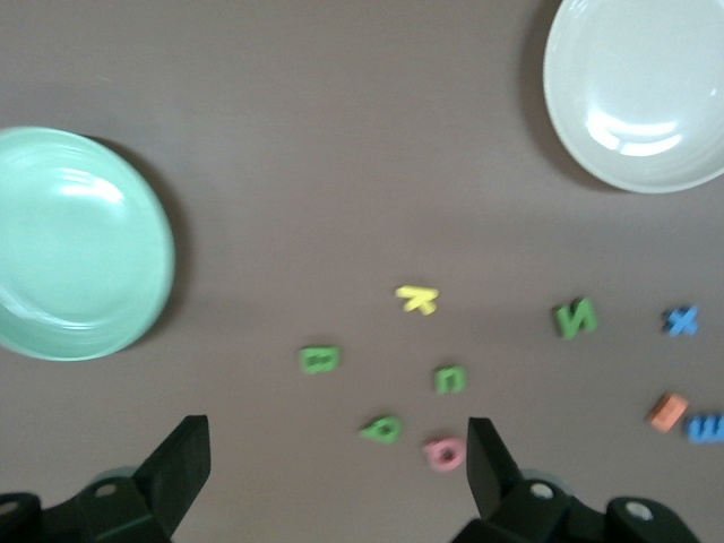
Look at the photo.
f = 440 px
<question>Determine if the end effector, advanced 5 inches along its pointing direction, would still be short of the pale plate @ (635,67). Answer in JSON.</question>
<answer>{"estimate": true}</answer>
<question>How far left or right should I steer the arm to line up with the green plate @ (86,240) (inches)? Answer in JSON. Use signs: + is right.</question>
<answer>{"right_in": -9.3}</answer>
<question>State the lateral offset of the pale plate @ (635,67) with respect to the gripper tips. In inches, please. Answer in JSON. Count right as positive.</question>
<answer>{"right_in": 9.1}</answer>
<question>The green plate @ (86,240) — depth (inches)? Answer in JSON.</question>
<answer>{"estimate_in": 15.2}</answer>
